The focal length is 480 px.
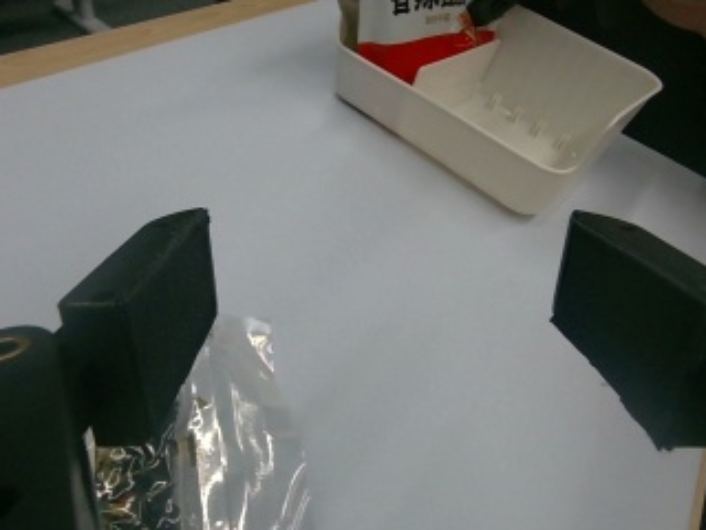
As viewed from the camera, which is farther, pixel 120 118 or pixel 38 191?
pixel 120 118

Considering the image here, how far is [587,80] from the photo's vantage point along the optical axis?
400mm

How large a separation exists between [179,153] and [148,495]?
0.232 meters

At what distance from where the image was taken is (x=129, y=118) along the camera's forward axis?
354 mm

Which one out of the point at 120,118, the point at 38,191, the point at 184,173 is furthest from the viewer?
the point at 120,118

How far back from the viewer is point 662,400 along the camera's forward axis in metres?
0.078

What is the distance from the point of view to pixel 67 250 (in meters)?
0.268

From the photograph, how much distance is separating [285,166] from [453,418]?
21.1cm

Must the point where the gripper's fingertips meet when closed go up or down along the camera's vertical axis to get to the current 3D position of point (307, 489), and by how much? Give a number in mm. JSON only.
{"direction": "down", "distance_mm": 105}

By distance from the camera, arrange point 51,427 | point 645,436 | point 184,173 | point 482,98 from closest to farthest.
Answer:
point 51,427, point 645,436, point 184,173, point 482,98

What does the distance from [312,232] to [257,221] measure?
36 mm

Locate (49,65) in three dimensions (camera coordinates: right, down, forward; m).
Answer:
(-0.248, -0.164, 0.390)

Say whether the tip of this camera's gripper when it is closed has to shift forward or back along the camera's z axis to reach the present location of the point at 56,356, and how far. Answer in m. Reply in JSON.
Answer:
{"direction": "back", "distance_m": 0.042}

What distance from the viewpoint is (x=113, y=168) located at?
1.038ft

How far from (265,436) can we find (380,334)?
3.39 inches

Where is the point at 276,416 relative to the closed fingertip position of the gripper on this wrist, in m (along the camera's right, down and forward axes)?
(-0.042, 0.078, 0.124)

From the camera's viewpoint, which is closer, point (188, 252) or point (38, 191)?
point (188, 252)

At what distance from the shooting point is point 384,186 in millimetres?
362

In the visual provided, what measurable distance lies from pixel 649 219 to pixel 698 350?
396mm

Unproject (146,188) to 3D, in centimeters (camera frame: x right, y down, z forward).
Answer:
(-13.4, -5.0, 31.1)

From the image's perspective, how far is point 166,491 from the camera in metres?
0.190

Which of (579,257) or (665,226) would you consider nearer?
(579,257)

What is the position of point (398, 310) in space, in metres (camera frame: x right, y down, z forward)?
(0.027, 0.027, 0.289)

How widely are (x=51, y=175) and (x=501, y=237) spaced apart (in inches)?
12.07

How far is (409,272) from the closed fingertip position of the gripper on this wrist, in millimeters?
206

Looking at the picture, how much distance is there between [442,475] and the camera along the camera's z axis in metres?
0.229

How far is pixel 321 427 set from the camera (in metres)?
0.232
